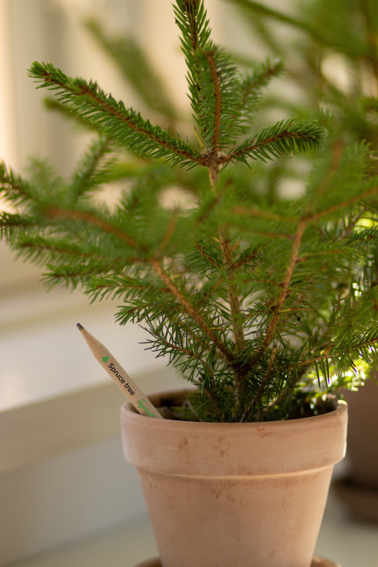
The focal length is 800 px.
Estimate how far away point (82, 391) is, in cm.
53.1
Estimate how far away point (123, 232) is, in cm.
31.2
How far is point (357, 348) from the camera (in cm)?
38.8
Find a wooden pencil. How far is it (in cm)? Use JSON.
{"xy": [119, 376], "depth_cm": 40.8}
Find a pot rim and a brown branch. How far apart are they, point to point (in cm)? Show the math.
Pot rim: at (231, 443), depth ≈ 37.8 cm
Brown branch: at (119, 115), depth ≈ 36.4 cm
Gap in the image plane ≈ 16.0 cm
Depth gap = 37.8 - 36.4 = 1.4 cm
Total distance = √(gap in the image plane² + depth gap²) = √(16.0² + 1.4²) = 16.1 cm
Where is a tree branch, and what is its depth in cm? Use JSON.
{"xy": [192, 311], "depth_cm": 36.9}
